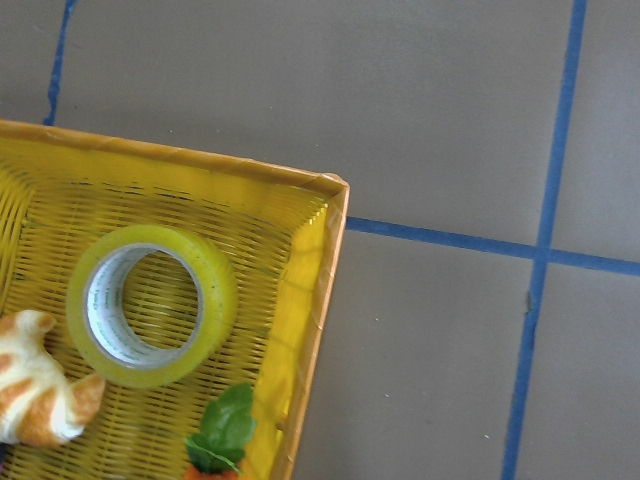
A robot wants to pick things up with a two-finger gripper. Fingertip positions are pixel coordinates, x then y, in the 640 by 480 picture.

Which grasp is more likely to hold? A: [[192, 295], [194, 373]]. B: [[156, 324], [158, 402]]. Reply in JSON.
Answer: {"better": "B", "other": "slips"}

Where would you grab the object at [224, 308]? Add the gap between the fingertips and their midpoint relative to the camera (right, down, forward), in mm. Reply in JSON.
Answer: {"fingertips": [[194, 314], [239, 326]], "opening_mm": 34, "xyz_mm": [-76, 59, 335]}

